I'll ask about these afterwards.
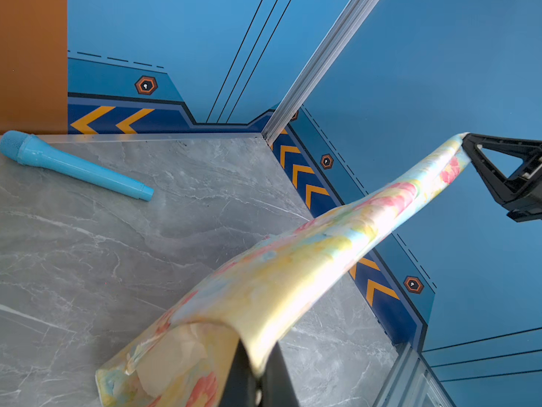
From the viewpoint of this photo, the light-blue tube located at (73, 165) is 408 mm away.
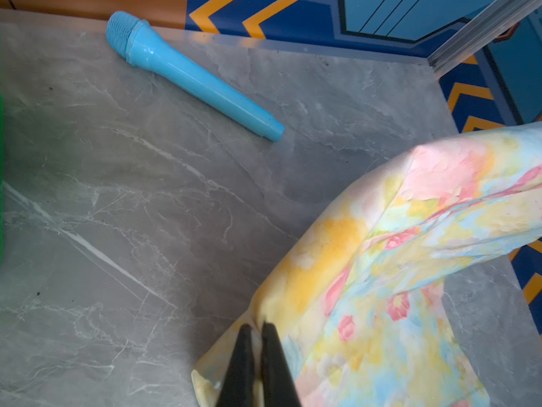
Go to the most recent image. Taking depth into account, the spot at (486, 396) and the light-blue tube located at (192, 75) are 578 mm apart.
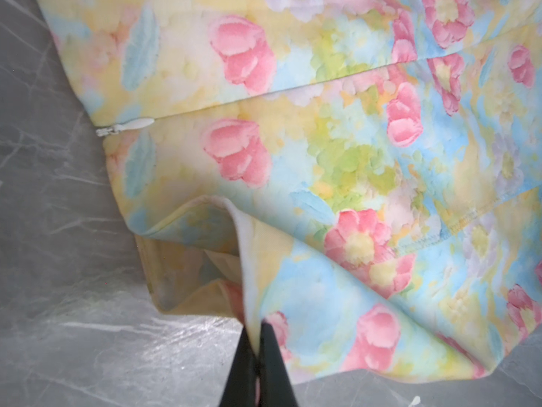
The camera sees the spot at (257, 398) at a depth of 66 mm.
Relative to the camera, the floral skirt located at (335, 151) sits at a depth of 152 mm.
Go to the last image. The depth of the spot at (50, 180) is 109 mm.
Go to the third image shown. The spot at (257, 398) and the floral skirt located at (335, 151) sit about 123 mm from each other.
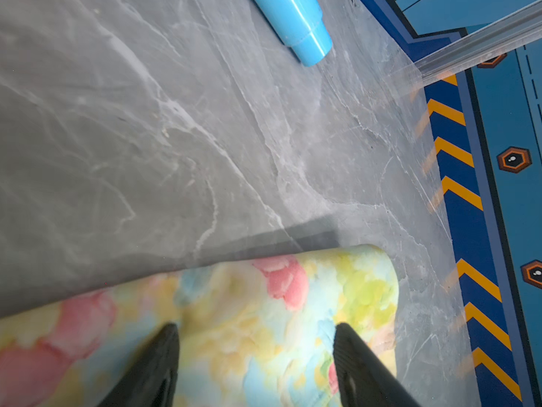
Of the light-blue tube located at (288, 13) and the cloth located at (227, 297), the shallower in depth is the cloth.
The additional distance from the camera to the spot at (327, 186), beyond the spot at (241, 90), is 56 mm.
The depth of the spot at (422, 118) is 475 mm.
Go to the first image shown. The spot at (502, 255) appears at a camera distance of 554 mm.
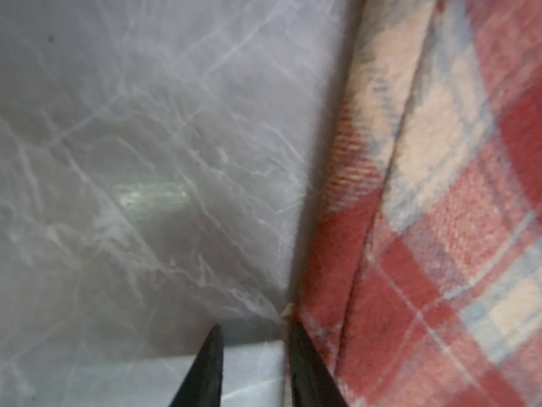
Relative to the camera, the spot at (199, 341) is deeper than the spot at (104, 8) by 36 mm.
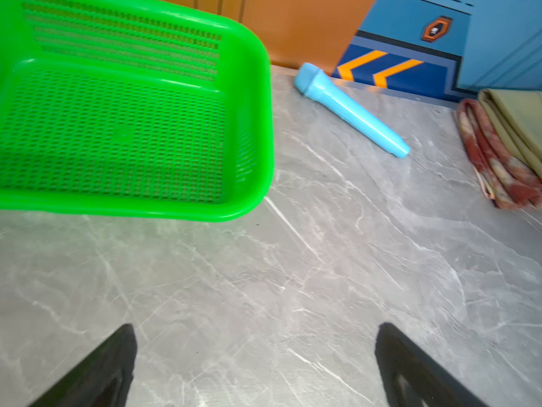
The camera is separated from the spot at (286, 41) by 447 mm.
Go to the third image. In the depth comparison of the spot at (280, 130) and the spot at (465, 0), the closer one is the spot at (280, 130).
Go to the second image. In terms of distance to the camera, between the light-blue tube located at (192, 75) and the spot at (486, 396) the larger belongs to the spot at (486, 396).
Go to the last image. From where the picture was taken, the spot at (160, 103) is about 361 mm away.
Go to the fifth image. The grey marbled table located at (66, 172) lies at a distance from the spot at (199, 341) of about 73 mm.
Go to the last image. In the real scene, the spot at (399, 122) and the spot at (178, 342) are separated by 519 mm, point to point.
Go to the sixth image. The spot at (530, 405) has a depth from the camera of 383 mm.
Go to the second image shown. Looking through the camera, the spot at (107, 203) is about 255 mm away.
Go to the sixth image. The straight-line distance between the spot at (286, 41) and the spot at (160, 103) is 252 mm.
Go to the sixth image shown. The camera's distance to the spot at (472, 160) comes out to 520 mm.
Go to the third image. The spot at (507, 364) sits 249 mm from the camera.
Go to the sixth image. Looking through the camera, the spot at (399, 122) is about 504 mm away.
